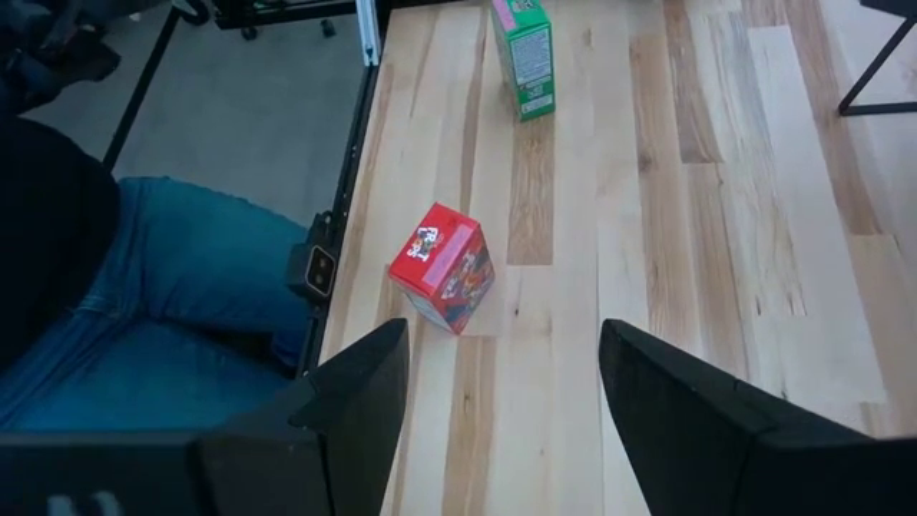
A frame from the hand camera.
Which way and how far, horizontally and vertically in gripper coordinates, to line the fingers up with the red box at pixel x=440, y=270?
1.1 inches left, 2.9 inches down
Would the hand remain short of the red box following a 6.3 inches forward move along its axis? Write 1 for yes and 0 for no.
1
